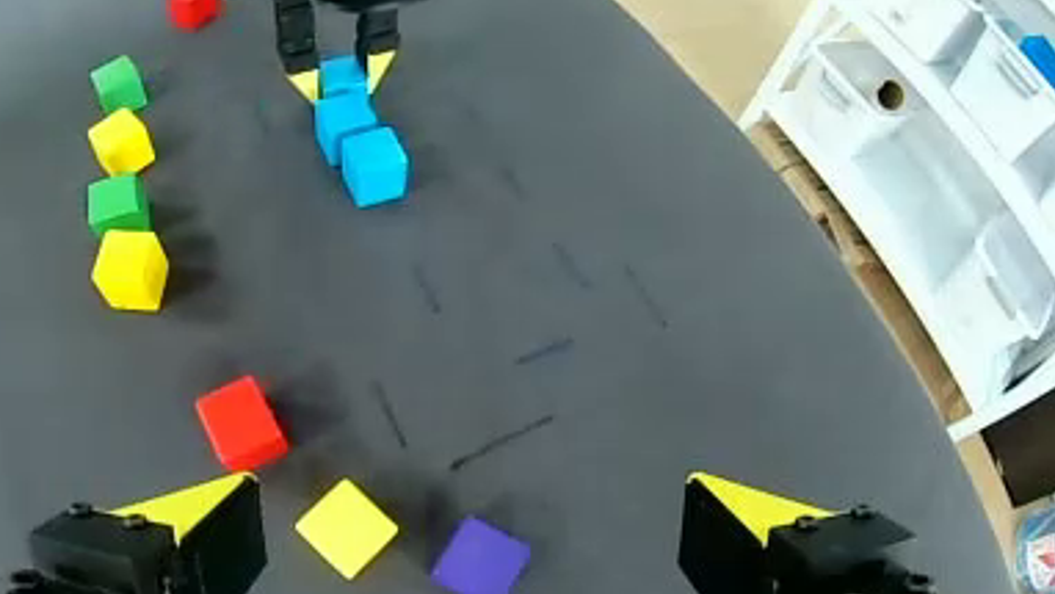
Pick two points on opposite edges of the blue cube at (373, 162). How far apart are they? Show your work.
Physical span ≈ 4.0 cm
Endpoints: (366, 132), (383, 199)
Span in the image = √((383 - 366)² + (199 - 132)²) = 69 px
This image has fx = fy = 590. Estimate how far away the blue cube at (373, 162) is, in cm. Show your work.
Depth = focal length × physical span / span in the image = 590 × 4.0 / 69 = 34.2 cm
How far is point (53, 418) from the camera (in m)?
0.23
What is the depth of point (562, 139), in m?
0.39
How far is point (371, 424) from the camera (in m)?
0.27
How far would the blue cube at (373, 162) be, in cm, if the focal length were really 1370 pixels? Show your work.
Depth = focal length × physical span / span in the image = 1370 × 4.0 / 69 = 79.4 cm
